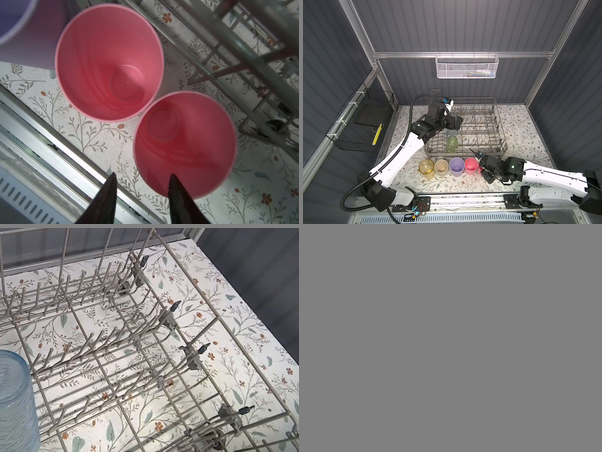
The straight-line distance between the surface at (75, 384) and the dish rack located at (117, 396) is 3.1 inches.
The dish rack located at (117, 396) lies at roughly 17.7 inches from the camera.
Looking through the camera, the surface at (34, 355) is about 16.4 inches away.
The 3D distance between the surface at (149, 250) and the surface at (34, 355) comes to 17.0 inches.
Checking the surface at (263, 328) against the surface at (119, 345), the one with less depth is the surface at (119, 345).
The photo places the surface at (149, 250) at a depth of 27.7 inches.
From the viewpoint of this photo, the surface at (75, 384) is 16.7 inches away.
